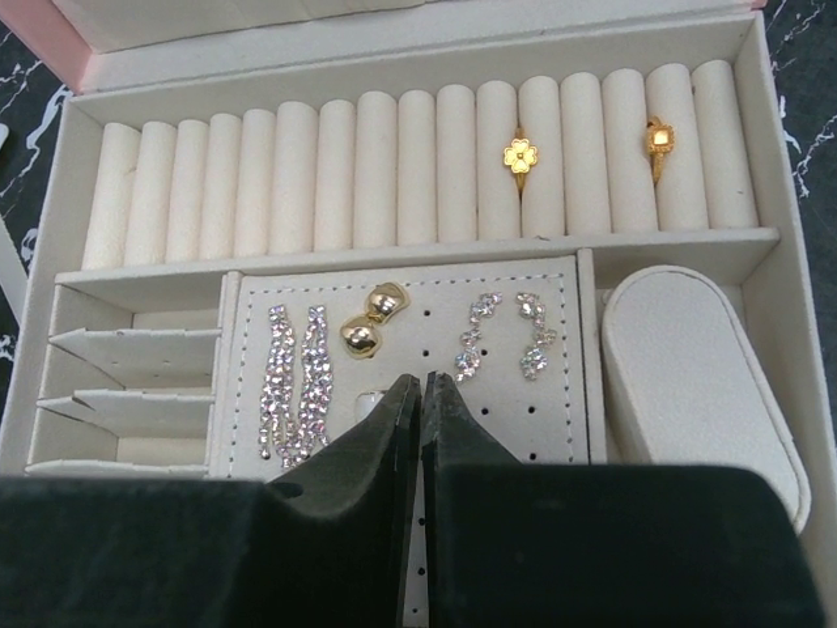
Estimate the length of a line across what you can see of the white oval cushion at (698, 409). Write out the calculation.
Physical size: about 3.7 cm
Edge pixels: (618, 446), (765, 380)
Size in pixels = sqrt((765 - 618)^2 + (446 - 380)^2) = 161 px
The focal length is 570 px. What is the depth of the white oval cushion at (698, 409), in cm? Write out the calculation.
Distance from the camera = focal length * physical size / size in pixels = 570 * 3.7 / 161 = 13.1 cm
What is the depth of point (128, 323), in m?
0.21
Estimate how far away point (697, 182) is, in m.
0.16
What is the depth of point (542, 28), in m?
0.17
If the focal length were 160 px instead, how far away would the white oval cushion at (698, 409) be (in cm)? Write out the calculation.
Distance from the camera = focal length * physical size / size in pixels = 160 * 3.7 / 161 = 3.7 cm
